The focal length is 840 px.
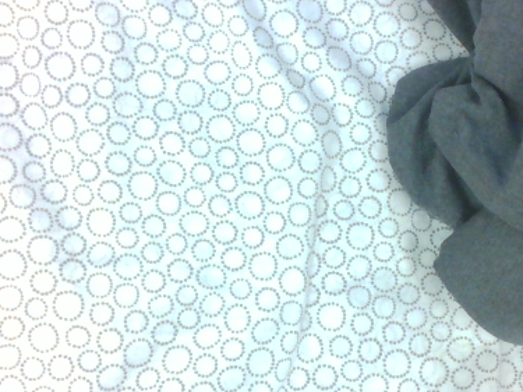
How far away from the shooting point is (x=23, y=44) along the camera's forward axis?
20.18 inches

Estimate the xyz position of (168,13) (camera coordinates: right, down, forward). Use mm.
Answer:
(-56, -110, 511)

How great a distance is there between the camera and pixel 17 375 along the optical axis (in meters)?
0.51

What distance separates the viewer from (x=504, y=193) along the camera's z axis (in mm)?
458

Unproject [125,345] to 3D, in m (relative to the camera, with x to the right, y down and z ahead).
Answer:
(-0.079, 0.087, 0.502)

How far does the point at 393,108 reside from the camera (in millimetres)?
504

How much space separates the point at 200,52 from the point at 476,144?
6.77 inches

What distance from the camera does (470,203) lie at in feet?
1.62

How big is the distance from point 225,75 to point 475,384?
23.7cm

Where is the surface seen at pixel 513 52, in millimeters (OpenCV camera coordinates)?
(139, -79, 460)

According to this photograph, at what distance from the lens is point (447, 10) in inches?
19.71

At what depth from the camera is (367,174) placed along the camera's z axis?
508 mm

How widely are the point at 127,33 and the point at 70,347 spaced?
0.19 meters

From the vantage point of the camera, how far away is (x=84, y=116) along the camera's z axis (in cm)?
50.9

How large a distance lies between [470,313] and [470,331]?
0.073 feet

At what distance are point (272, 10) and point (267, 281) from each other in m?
0.16

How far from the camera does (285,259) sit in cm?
50.4

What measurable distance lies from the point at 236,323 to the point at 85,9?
207 millimetres
